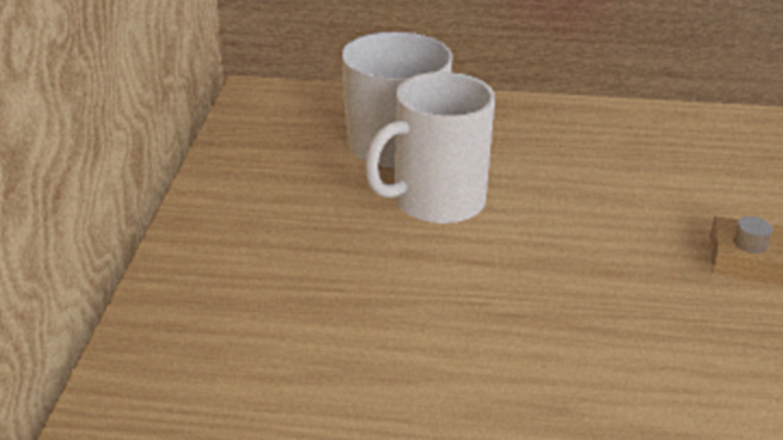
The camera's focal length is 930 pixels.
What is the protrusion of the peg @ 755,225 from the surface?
0.7 in.
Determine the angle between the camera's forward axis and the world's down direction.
55°.
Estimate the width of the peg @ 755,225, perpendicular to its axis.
1.0 in.
